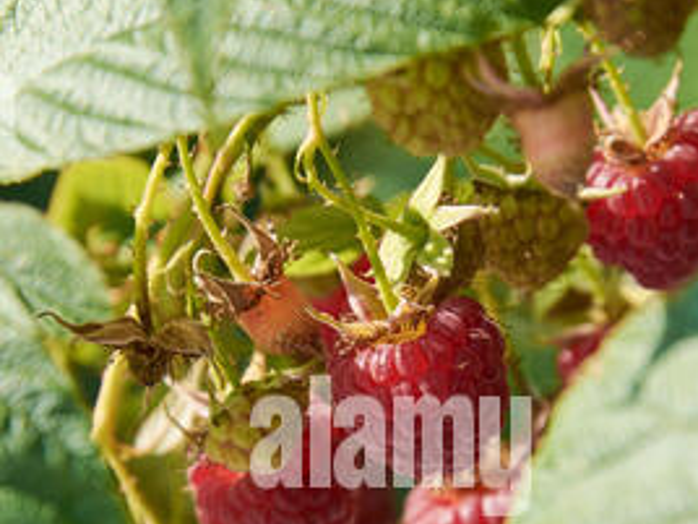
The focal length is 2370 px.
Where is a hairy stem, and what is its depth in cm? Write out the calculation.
Location: (209, 217)
Edges: (178, 142), (238, 280)
Apparent size = √((238 − 178)² + (280 − 142)²) = 150 px
Physical size ≈ 1.8 cm
Distance from the camera = focal length × physical size ÷ apparent size = 2370 × 1.8 ÷ 150 = 28.4 cm
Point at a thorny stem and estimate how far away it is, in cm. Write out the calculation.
Location: (345, 199)
Edges: (308, 95), (394, 306)
Apparent size = √((394 − 308)² + (306 − 95)²) = 228 px
Physical size ≈ 2.6 cm
Distance from the camera = focal length × physical size ÷ apparent size = 2370 × 2.6 ÷ 228 = 27.0 cm
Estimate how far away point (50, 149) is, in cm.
26.0
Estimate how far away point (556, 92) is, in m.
0.260
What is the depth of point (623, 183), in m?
0.309
